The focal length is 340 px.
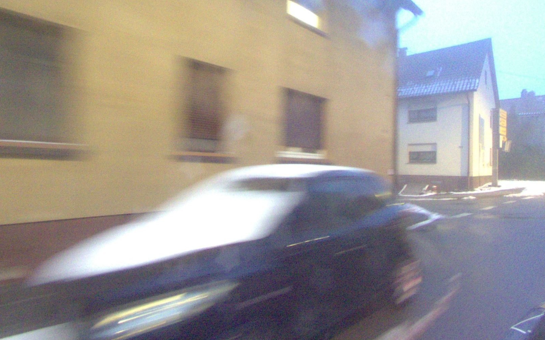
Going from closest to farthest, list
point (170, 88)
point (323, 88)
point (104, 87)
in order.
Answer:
point (104, 87) < point (170, 88) < point (323, 88)

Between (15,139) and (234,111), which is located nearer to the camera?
(15,139)

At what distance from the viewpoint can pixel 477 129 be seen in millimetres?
21591

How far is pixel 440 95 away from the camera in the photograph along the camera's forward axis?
22593 mm

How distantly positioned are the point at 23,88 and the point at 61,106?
46cm

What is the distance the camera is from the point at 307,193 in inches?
185

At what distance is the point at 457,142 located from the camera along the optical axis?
72.4 feet

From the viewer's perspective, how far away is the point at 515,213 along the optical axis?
38.2 feet

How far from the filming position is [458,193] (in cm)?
1985

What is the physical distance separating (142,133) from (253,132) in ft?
7.34

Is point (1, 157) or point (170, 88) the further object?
point (170, 88)

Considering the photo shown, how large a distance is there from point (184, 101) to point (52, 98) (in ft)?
6.28

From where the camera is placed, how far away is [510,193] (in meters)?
19.1

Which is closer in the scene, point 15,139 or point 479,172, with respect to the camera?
point 15,139

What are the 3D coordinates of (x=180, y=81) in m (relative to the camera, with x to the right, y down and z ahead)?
(-1.46, -1.35, 5.24)

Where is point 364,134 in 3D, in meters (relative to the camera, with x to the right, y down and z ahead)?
(2.58, -0.99, 9.63)

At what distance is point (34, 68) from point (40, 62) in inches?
4.4

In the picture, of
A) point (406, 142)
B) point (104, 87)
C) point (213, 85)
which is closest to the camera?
point (104, 87)

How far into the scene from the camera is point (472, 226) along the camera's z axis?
867 cm

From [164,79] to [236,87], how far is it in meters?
1.48

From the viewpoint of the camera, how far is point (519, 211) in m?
12.1

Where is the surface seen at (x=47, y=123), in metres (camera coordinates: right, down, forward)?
(-2.86, -0.57, 4.09)

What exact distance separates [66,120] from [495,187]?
23463mm
